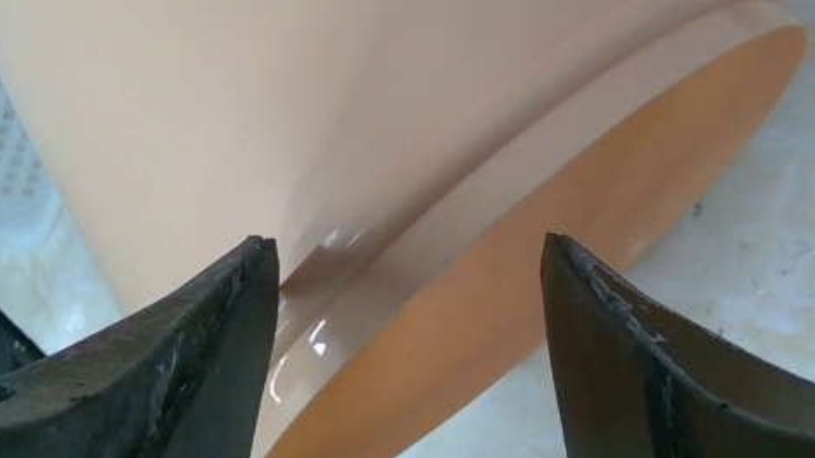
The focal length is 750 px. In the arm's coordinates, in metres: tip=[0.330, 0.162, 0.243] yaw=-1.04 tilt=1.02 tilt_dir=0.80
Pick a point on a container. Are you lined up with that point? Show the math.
Container: at (366, 47)
Going straight down, the gripper lands at: (410, 246)
Offset right in the picture ≈ -0.011 m
Offset up in the picture ≈ 0.042 m
Picture right, in the arm's axes = (cos(yaw), sin(yaw)) = (cos(-1.04), sin(-1.04)) = (0.506, -0.862)
Picture up, in the arm's axes = (-sin(yaw), cos(yaw)) = (0.862, 0.506)
Move = offset right · picture right + offset up · picture up = -0.011 · (0.506, -0.862) + 0.042 · (0.862, 0.506) = (0.031, 0.031) m
New position = tip + move = (0.330, 0.162) + (0.031, 0.031) = (0.361, 0.193) m
Distance to move = √(0.031² + 0.031²) = 0.044 m
Lined up (within 0.02 m)? 0.044 ≥ 0.02, so no
